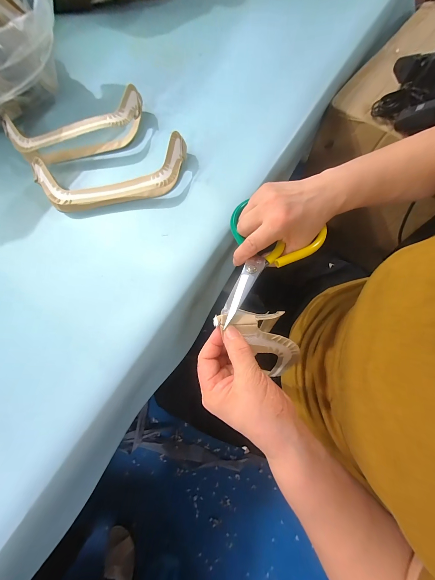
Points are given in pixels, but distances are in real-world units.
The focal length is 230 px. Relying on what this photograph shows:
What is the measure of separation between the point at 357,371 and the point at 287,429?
9.6 centimetres

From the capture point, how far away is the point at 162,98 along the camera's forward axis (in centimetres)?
41.6

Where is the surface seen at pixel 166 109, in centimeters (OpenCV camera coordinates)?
(-9.1, -32.4, 41.2)

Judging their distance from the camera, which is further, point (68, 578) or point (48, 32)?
point (68, 578)

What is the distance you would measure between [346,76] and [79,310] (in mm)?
642

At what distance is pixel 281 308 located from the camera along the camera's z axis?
0.475m

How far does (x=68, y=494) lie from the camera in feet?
0.952

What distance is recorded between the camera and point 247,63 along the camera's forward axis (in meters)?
0.441

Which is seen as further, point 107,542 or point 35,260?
point 107,542

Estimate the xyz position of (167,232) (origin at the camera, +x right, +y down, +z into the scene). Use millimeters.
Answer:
(-75, -85, 340)

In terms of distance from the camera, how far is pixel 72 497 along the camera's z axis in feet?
0.986

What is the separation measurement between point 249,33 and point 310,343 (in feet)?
1.953

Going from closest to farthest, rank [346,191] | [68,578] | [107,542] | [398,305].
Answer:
[398,305] → [346,191] → [68,578] → [107,542]

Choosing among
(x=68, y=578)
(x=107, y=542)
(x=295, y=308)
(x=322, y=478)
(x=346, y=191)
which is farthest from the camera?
(x=107, y=542)

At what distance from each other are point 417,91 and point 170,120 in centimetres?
42.5

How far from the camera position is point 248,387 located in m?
0.191

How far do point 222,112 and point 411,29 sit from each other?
46.4 cm

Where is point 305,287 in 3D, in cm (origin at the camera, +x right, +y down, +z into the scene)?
(18.2, -0.6, 47.4)

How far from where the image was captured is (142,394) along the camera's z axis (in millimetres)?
337

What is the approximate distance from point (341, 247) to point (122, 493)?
3.663 feet

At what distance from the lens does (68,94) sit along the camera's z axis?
44.0 cm

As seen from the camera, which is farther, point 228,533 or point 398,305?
point 228,533

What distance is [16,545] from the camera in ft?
0.842
